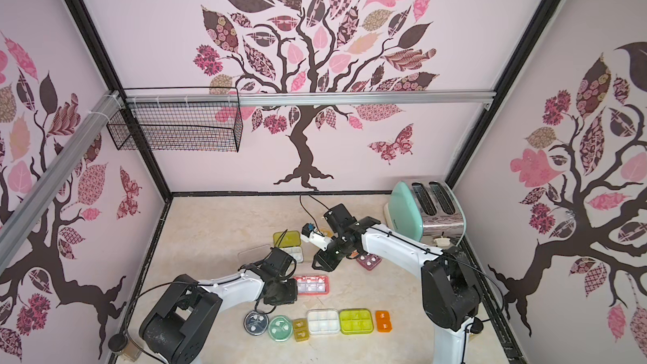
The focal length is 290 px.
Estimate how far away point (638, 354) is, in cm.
57.9
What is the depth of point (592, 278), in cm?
67.2
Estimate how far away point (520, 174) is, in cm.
88.0
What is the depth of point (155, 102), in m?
0.92
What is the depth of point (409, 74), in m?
0.91
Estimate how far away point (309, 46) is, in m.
0.85
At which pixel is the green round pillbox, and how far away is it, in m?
(280, 327), 0.864 m
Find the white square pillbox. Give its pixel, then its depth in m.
(322, 321), 0.879 m
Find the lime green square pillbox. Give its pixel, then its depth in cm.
(352, 321), 88.1 cm
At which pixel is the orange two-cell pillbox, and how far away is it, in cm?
(384, 324), 86.4 cm
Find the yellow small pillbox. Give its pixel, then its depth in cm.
(302, 332), 84.5 cm
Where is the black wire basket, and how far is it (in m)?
(199, 126), 0.812 m
